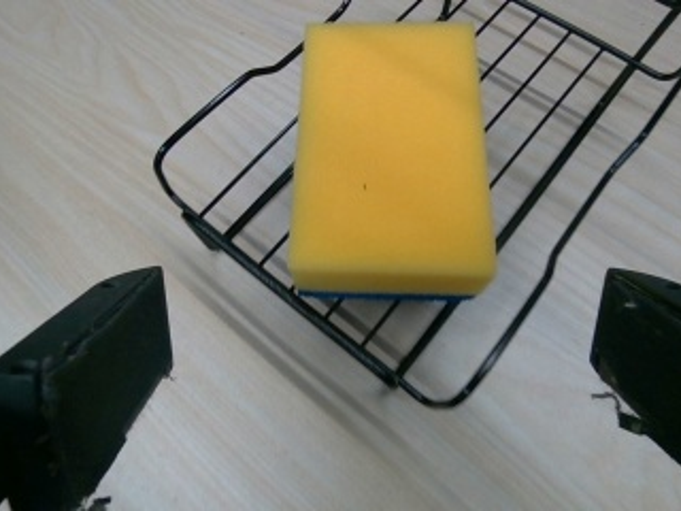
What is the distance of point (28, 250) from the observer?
23.2 centimetres

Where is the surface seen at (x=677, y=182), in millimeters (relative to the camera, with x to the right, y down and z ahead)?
(173, -38, 236)

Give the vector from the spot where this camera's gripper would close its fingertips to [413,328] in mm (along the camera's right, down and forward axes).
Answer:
(25, 25, 99)

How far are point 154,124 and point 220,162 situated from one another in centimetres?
4.8

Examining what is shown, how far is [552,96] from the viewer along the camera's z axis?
0.257 metres

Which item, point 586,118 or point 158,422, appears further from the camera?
point 586,118

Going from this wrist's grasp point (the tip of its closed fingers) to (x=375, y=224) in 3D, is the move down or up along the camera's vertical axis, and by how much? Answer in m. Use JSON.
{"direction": "up", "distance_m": 0.019}

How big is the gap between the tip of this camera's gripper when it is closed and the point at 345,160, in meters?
0.070

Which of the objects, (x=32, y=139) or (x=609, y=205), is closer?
(x=609, y=205)

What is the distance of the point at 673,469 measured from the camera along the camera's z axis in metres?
0.187

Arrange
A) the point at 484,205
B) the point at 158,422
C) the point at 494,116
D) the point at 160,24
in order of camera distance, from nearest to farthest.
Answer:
the point at 484,205, the point at 158,422, the point at 494,116, the point at 160,24

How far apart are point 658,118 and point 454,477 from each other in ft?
0.591

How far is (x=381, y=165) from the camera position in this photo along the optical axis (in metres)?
0.166

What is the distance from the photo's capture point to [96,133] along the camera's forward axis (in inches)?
10.14

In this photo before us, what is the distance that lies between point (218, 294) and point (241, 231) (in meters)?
0.034

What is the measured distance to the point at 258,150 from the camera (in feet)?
0.818

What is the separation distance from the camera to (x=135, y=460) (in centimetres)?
19.3

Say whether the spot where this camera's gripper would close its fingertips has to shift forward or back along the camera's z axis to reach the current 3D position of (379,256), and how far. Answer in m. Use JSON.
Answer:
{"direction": "forward", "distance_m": 0.041}

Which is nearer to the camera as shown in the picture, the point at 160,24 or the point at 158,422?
the point at 158,422

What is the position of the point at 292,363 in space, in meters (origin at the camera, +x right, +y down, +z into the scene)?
(-0.021, 0.048, 0.206)

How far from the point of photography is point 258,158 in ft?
0.806

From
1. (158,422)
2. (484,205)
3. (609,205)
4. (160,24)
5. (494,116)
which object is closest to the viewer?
(484,205)

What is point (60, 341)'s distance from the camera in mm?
65

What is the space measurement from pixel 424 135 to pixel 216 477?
0.526 feet

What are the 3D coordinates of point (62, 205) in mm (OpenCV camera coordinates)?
(-146, -26, 241)

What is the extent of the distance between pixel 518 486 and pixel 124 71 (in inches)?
11.77

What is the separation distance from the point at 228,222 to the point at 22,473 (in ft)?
0.589
